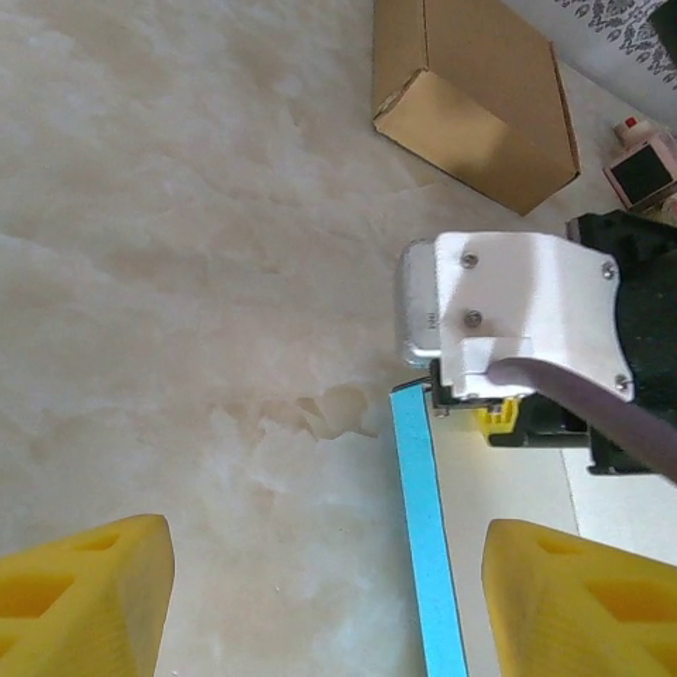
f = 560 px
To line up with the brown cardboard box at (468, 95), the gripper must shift right.
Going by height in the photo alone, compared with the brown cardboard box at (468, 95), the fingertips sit lower.
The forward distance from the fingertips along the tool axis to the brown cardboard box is 0.31 metres.
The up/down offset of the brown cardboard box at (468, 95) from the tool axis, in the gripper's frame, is 0.06 metres up.
